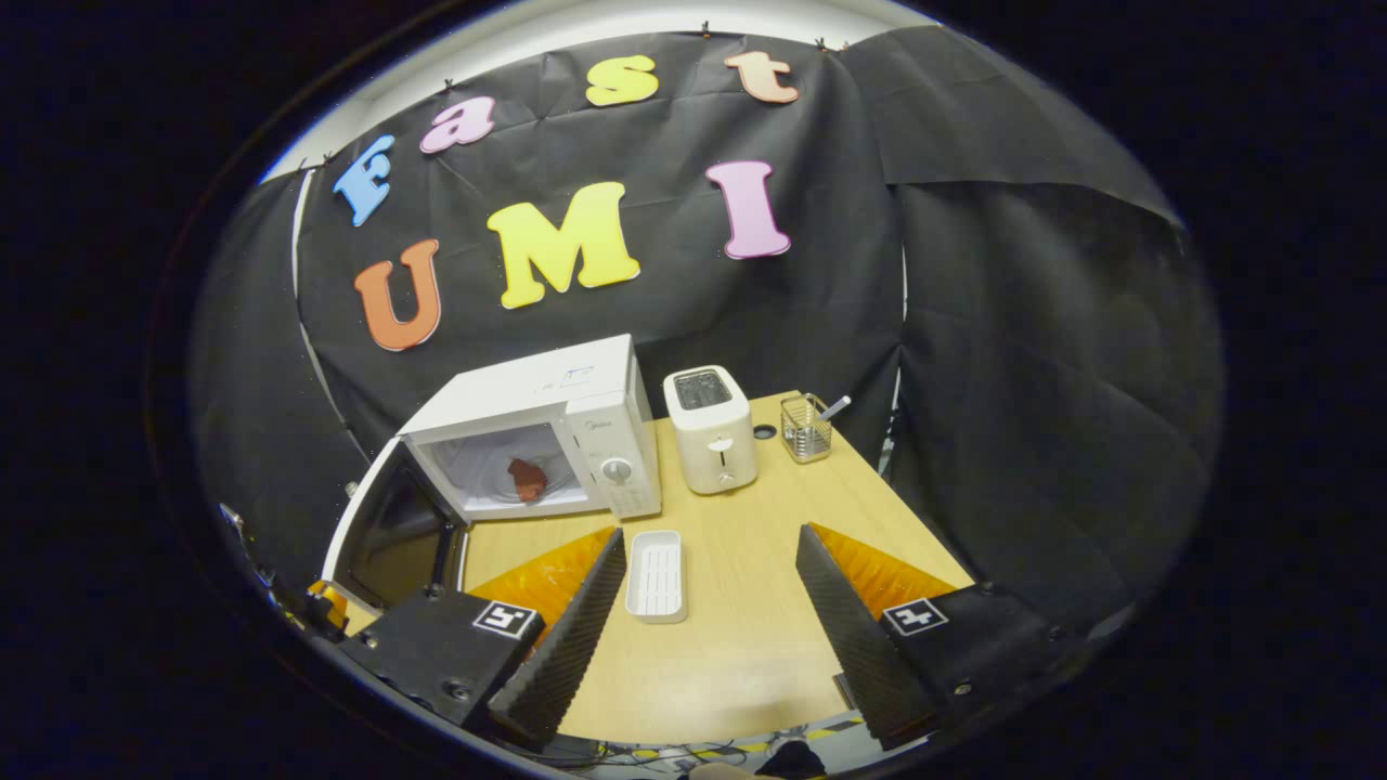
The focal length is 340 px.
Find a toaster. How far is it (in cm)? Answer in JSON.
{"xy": [712, 427], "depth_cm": 50.1}
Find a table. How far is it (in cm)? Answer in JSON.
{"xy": [748, 639], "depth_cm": 31.1}
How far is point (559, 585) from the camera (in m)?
0.09
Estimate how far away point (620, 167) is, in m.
0.66
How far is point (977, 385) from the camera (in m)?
0.66
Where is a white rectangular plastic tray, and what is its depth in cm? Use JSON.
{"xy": [656, 573], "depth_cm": 42.0}
